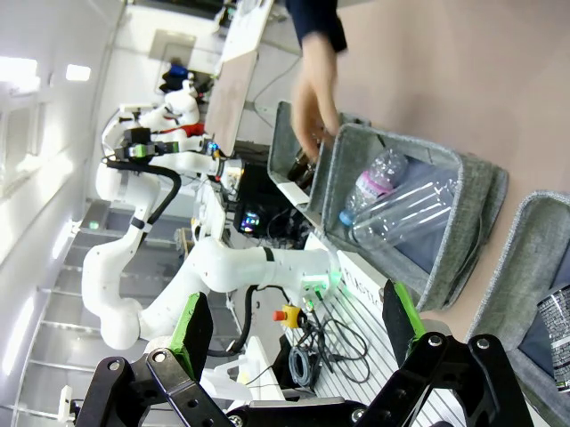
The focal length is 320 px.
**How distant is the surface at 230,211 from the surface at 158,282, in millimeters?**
Looks like 2642 mm.

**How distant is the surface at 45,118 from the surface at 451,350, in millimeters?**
Looks like 3766 mm.

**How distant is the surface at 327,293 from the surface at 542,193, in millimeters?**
Looks like 791 mm.

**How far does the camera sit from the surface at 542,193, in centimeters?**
The camera is 22.8 cm from the surface at 542,193.

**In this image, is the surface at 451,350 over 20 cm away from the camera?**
No

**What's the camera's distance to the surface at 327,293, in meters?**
Roughly 0.972 m.

